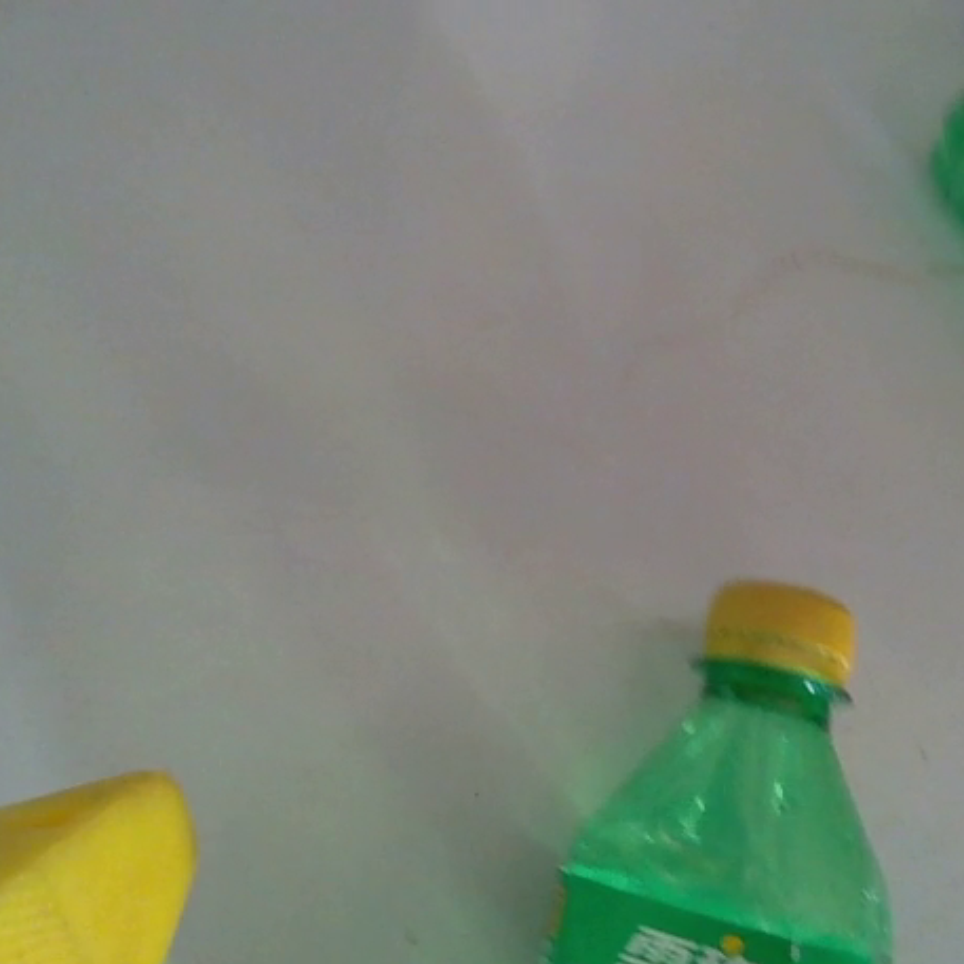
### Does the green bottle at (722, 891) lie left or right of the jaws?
right

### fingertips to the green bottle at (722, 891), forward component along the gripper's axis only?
0.026 m

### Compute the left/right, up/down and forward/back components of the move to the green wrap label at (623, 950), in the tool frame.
right: 0.004 m, down: 0.056 m, forward: 0.023 m

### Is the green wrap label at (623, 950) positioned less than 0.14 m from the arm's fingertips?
yes

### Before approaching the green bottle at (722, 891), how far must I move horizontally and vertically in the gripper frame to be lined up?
right: 0.020 m, down: 0.045 m

